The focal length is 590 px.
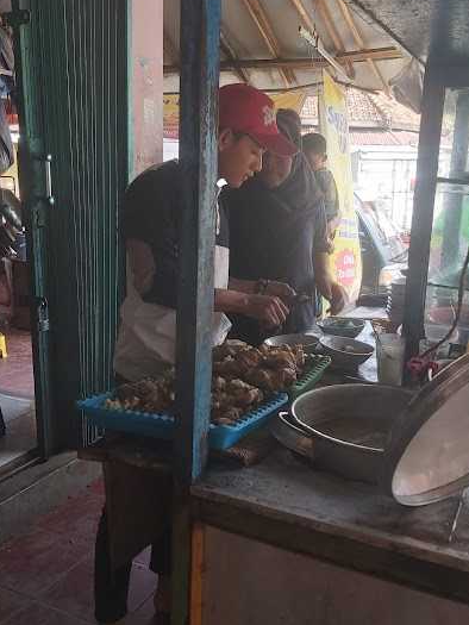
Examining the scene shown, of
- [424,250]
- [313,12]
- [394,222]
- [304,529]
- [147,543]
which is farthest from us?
[394,222]

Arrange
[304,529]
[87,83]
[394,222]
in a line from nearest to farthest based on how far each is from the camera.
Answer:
[304,529]
[87,83]
[394,222]

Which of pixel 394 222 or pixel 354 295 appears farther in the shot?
pixel 394 222

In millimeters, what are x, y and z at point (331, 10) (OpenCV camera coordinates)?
(1061, -3308, 6360)

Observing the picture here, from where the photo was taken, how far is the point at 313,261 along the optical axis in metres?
3.49

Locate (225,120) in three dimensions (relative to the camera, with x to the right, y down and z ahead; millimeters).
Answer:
(-30, -641, 1969)

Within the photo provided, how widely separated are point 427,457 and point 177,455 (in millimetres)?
549

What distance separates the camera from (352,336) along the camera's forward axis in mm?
2677

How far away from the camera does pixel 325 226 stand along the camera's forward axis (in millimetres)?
3495

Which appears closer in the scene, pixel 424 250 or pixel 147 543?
pixel 147 543

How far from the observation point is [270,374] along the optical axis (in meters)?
1.78

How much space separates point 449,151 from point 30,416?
10.1ft

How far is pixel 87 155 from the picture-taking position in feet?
11.0

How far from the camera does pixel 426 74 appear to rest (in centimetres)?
209

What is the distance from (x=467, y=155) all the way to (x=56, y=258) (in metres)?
2.19

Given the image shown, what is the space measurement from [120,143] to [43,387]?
4.82 ft

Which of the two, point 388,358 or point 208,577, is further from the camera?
point 388,358

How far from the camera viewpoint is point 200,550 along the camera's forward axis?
54.9 inches

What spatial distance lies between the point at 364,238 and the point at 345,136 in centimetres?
198

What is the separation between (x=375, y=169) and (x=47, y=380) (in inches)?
493

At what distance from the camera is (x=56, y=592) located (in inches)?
105

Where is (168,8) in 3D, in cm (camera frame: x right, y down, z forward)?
(-74, -338, 655)

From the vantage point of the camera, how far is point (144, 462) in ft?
4.76
